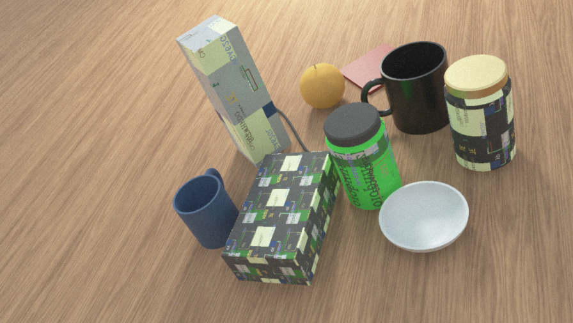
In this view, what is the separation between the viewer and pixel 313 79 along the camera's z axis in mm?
774

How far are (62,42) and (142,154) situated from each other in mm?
884

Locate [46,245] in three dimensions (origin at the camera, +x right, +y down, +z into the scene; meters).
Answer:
(-0.402, 0.141, 0.818)

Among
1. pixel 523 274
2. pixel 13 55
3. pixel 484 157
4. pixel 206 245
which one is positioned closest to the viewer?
pixel 523 274

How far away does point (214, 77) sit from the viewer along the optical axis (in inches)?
26.05

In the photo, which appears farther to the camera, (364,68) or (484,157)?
(364,68)

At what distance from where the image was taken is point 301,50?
98.7cm

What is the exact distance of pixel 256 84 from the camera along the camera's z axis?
27.54 inches

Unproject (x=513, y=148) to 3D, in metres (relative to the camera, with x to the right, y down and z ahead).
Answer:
(0.275, -0.016, 0.592)

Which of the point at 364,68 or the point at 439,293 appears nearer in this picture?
the point at 439,293

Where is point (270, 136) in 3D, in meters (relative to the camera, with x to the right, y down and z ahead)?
(-0.025, -0.039, 0.752)

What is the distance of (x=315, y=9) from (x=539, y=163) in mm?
661

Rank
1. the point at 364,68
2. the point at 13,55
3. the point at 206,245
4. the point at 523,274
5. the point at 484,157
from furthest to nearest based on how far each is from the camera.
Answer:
the point at 13,55 > the point at 364,68 > the point at 206,245 > the point at 484,157 > the point at 523,274

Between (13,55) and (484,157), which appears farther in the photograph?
(13,55)

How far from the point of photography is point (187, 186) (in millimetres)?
677

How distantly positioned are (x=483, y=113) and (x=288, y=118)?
36.0 cm

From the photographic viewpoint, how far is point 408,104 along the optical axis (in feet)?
2.17

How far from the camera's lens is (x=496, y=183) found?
0.59 meters

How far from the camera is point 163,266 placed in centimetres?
68.6

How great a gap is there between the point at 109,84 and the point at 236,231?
76.2 cm

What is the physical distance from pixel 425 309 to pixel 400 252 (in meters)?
0.08

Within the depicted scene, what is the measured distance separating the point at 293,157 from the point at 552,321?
353 mm

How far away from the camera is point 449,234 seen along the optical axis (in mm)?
553
